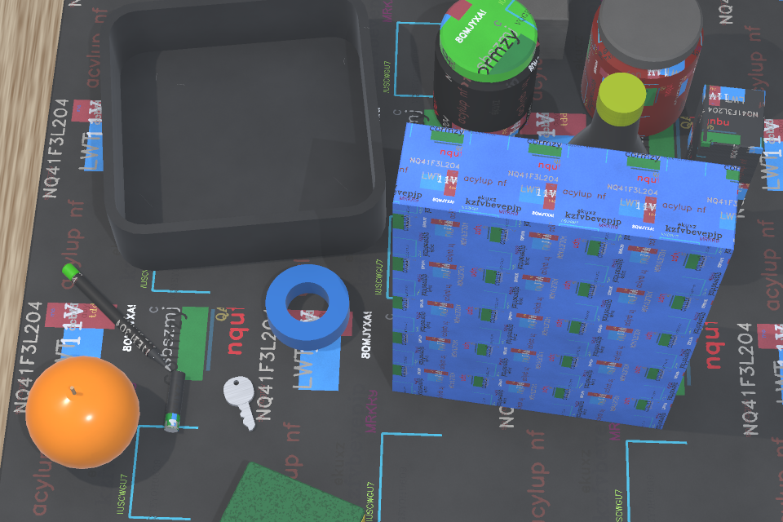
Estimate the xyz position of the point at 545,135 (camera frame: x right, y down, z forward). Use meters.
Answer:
(0.120, -0.098, 1.363)

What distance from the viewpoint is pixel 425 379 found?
4.070 feet

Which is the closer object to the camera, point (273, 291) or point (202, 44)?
point (273, 291)

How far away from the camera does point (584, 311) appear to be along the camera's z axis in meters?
1.097

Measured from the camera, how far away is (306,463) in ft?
4.090

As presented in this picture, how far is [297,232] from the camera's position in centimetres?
127.9

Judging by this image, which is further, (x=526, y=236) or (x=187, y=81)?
(x=187, y=81)

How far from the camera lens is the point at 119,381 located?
3.970 feet

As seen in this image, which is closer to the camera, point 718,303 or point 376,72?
point 718,303

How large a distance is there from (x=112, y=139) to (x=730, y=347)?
480 mm

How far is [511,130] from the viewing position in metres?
1.346

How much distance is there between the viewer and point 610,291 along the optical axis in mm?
1066

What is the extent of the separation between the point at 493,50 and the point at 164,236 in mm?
274

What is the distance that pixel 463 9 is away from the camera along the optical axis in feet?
4.228

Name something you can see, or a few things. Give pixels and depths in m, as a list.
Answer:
- battery [174, 401]: 1.256 m

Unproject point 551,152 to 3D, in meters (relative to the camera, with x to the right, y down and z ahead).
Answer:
(0.093, -0.063, 1.019)

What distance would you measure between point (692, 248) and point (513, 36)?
331 millimetres

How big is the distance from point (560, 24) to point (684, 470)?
1.166 feet
